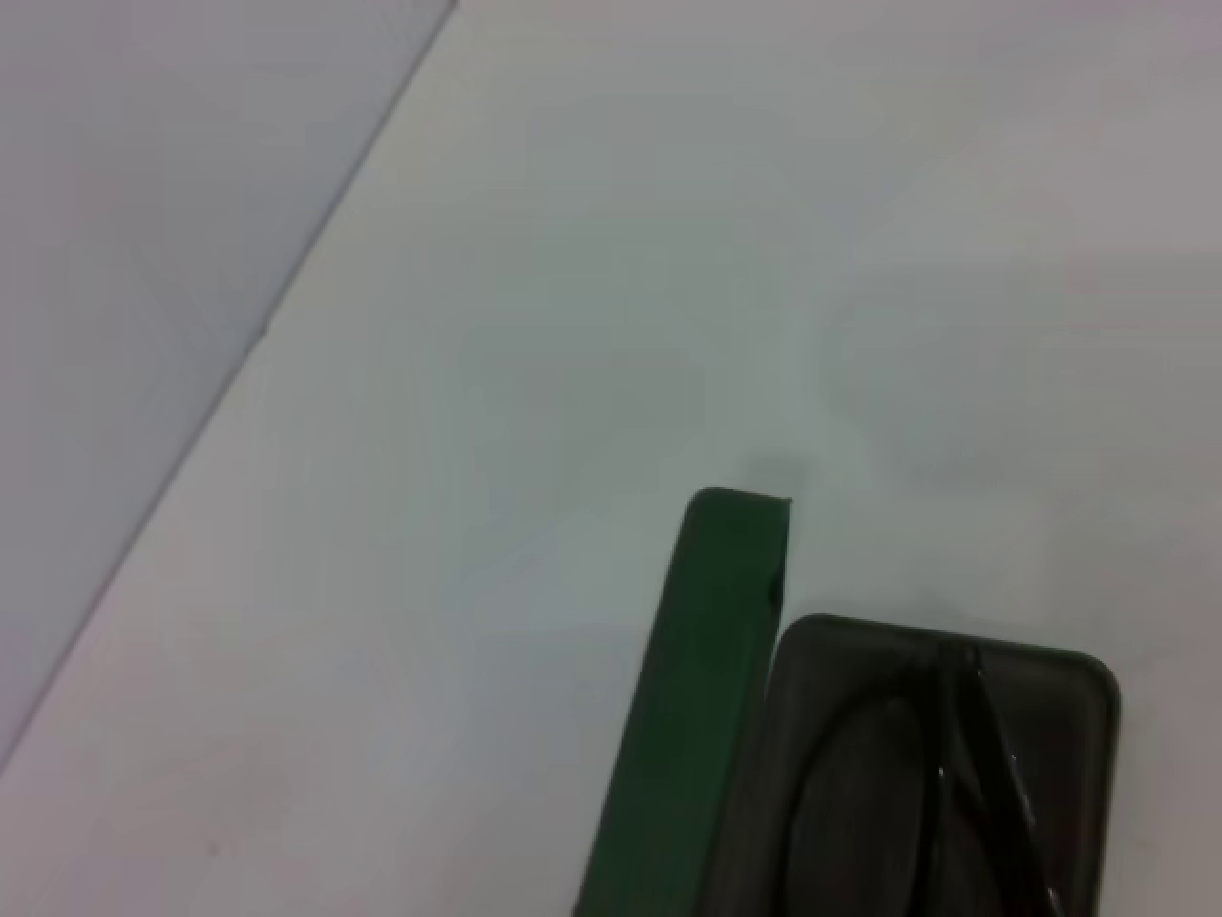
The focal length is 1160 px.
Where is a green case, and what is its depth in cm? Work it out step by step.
Pixel: (697, 698)
Endpoints: (634, 695), (748, 726)
Apparent span = √((748 − 634)² + (726 − 695)²) = 118 px
True span ≈ 1.8 cm
Depth = focal length × true span / apparent span = 1160 × 1.8 / 118 = 17.7 cm
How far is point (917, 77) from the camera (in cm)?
31.4
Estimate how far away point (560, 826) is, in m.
0.25
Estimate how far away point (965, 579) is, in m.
0.25
